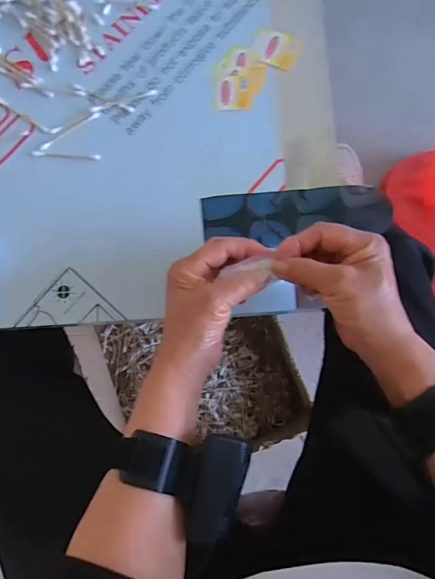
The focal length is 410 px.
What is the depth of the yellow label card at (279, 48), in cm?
45.2
